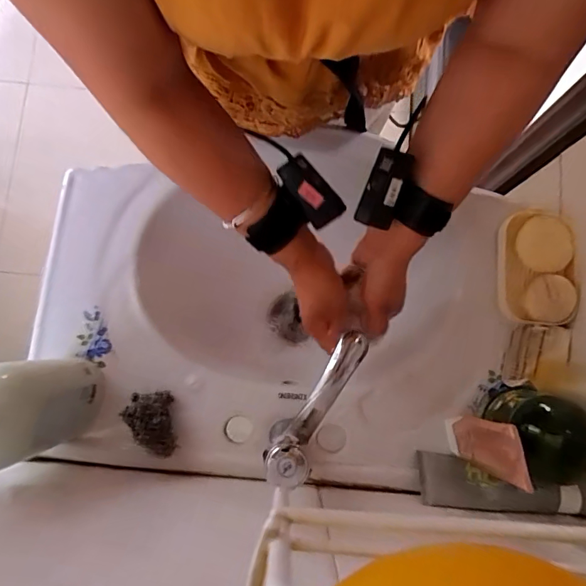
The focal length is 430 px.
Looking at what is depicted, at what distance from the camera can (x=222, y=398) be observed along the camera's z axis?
19.74 inches

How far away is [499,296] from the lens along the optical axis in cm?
50.4

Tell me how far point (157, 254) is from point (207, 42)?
286mm

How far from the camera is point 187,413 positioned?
1.587 ft

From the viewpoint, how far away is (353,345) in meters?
0.40

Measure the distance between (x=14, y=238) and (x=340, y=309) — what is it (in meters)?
1.22

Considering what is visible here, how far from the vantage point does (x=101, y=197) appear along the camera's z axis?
528mm

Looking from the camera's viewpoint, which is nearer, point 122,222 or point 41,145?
point 122,222

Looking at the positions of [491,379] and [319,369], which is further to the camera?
[319,369]

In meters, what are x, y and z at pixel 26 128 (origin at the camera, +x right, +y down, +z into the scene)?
(-0.815, -0.501, 1.317)

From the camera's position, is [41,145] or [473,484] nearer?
[473,484]

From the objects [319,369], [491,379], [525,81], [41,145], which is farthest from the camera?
[41,145]

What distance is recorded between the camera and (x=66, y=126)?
142.5 cm

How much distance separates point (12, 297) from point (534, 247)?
134.3cm

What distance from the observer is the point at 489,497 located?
1.457 ft

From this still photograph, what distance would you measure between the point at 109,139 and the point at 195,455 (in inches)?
54.95

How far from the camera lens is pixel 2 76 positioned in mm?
1296

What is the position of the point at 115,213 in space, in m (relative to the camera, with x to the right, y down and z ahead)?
(-0.218, -0.098, 0.528)

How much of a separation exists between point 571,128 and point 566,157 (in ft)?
0.11

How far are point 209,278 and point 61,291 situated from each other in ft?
0.56

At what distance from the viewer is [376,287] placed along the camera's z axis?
1.498 feet

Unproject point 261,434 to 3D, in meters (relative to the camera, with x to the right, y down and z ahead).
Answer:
(-0.036, 0.162, 0.495)

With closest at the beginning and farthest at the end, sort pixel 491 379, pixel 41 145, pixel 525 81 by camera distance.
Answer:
pixel 525 81 < pixel 491 379 < pixel 41 145
